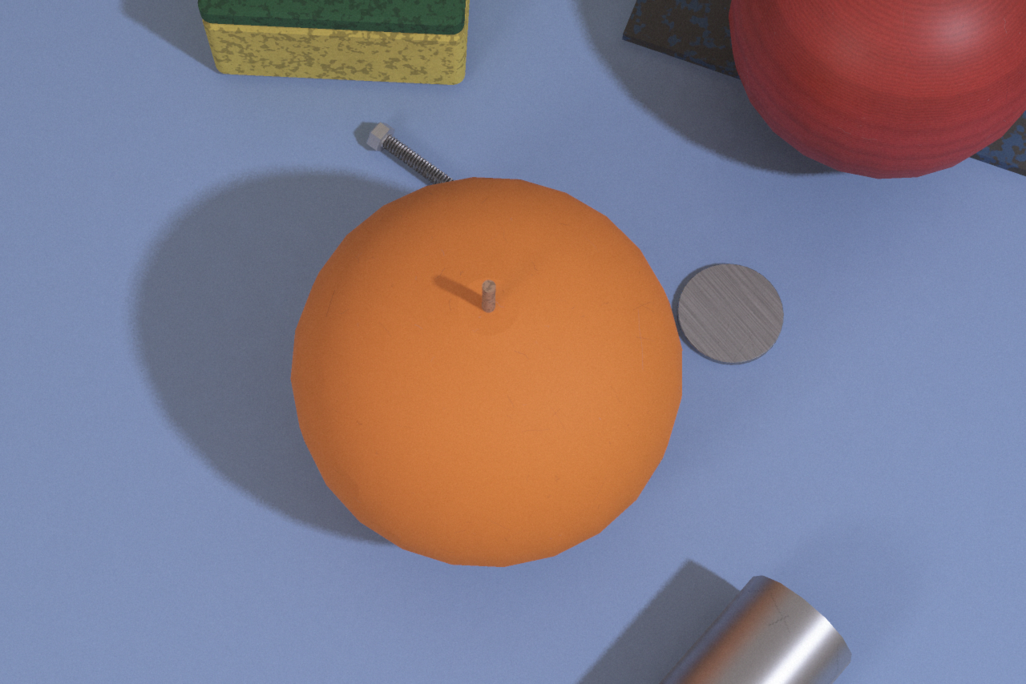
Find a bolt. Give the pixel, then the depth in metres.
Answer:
(405, 154), 0.401 metres

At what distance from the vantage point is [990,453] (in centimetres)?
38.3

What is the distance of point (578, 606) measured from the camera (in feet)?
1.210

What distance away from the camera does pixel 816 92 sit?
0.358 m

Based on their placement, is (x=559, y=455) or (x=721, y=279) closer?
(x=559, y=455)

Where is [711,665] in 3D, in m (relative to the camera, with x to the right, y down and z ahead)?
(0.041, 0.066, 0.341)

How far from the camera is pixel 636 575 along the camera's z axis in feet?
1.219

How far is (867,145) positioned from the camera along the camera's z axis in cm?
36.3

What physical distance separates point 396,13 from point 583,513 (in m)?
0.131

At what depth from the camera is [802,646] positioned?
0.340m

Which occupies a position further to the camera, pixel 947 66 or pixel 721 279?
pixel 721 279

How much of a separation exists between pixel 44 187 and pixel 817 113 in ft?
0.603

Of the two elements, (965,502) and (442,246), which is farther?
(965,502)

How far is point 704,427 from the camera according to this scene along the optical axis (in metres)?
0.384

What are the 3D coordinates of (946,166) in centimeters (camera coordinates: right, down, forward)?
(9.8, -4.0, 37.6)

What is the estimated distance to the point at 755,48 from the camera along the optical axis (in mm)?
367

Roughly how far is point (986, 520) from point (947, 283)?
0.058 metres

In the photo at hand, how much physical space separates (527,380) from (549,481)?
21 millimetres
